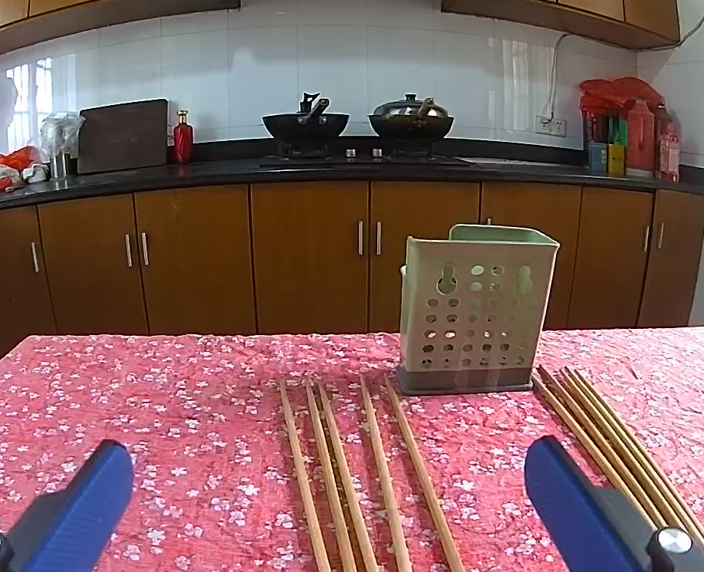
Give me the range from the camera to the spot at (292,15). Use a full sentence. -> The spot at (292,15) sits 181 cm from the camera.
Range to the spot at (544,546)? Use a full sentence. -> The range from the camera to the spot at (544,546) is 24 cm.
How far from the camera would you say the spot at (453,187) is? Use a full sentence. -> From where the picture was taken, the spot at (453,187) is about 153 cm away.
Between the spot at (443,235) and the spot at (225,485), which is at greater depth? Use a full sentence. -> Of the pair the spot at (443,235) and the spot at (225,485), the one farther out is the spot at (443,235).
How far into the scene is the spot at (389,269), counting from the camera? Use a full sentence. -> The estimated depth of the spot at (389,269) from the camera is 158 cm.
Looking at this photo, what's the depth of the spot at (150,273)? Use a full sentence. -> Relative to the camera, the spot at (150,273) sits at a depth of 147 cm.
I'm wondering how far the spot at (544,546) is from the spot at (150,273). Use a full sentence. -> The distance from the spot at (150,273) to the spot at (544,546) is 148 cm.
